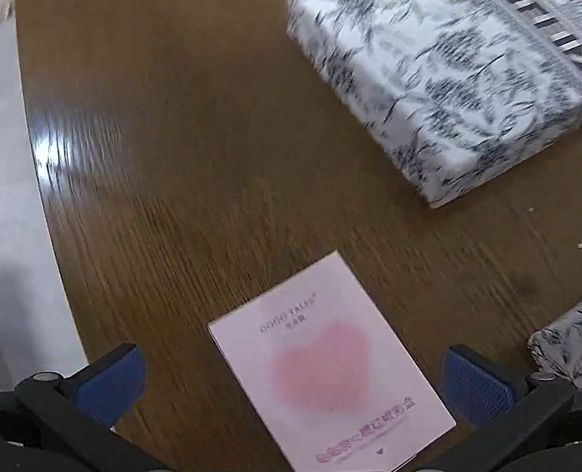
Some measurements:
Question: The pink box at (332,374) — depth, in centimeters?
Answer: Approximately 19.4 cm.

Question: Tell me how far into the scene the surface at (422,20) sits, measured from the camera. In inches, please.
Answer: Approximately 9.4 in.

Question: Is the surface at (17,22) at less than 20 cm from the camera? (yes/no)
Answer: No.

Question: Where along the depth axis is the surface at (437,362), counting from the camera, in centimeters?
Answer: Approximately 19.9 cm.

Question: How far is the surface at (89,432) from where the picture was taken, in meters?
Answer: Approximately 0.066 m.

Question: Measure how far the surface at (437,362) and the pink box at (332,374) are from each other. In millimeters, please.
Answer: Approximately 50 mm.

